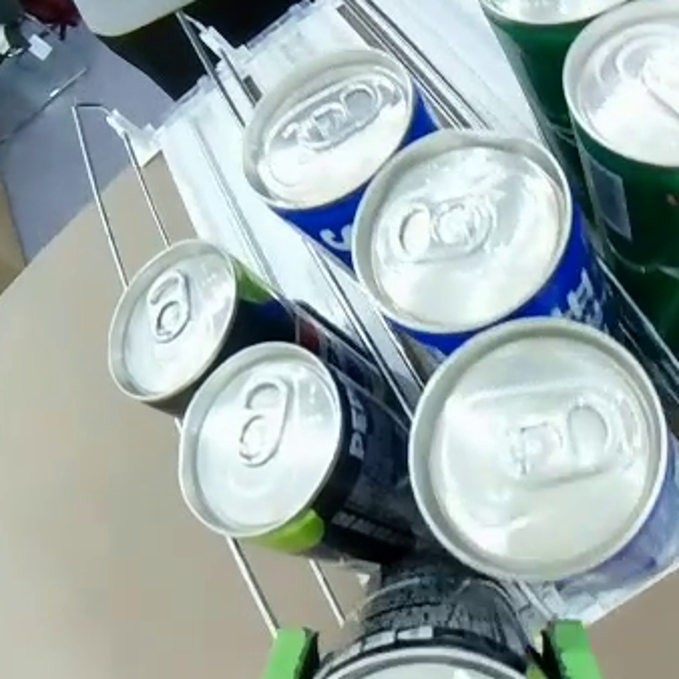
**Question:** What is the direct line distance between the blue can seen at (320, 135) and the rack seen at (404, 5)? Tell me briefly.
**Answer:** Close to 23.8 centimetres.

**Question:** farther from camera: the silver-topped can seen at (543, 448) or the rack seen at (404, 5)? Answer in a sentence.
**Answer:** My answer is the rack.

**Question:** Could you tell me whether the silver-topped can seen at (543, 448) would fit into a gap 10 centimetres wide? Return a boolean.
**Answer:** true

